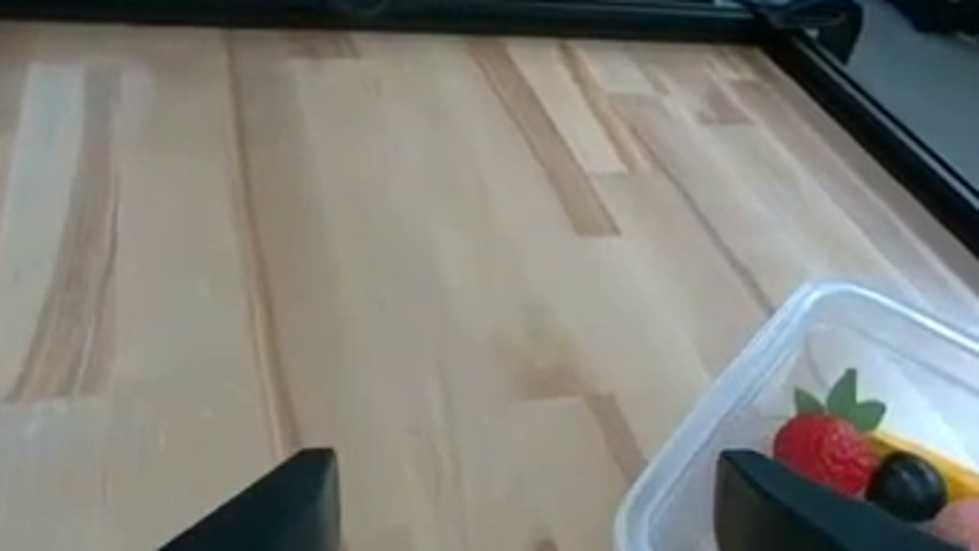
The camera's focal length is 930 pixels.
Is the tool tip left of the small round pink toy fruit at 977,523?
Yep.

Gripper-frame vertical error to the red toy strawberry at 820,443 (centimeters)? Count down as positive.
8.6

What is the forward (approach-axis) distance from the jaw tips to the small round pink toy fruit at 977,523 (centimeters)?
15.2

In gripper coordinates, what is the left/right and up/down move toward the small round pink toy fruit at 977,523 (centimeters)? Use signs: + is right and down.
14.9, 10.3

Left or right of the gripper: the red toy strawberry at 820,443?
right

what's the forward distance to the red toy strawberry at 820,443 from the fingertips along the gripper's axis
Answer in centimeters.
17.2

